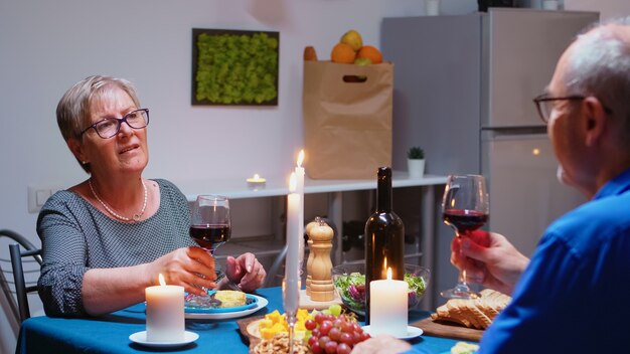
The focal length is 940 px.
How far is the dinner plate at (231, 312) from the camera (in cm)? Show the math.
Opposite edges: (185, 316), (268, 301)
Physical span ≈ 18.5 cm
Span in pixels = √((268 - 185)² + (316 - 301)²) = 84 px
Depth = focal length · physical span / span in pixels = 940 · 18.5 / 84 = 207.0 cm
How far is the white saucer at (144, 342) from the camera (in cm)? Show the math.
Opposite edges: (128, 339), (198, 339)
Physical span ≈ 13.6 cm
Span in pixels = 198 - 128 = 70 px
Depth = focal length · physical span / span in pixels = 940 · 13.6 / 70 = 182.6 cm
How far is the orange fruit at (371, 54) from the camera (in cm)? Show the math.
Opposite edges: (357, 51), (383, 60)
Physical span ≈ 11.7 cm
Span in pixels = √((383 - 357)² + (60 - 51)²) = 28 px
Depth = focal length · physical span / span in pixels = 940 · 11.7 / 28 = 392.8 cm
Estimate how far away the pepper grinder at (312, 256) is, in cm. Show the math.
Opposite edges: (320, 217), (306, 289)
Physical span ≈ 17.0 cm
Span in pixels = √((320 - 306)² + (289 - 217)²) = 73 px
Depth = focal length · physical span / span in pixels = 940 · 17.0 / 73 = 218.9 cm
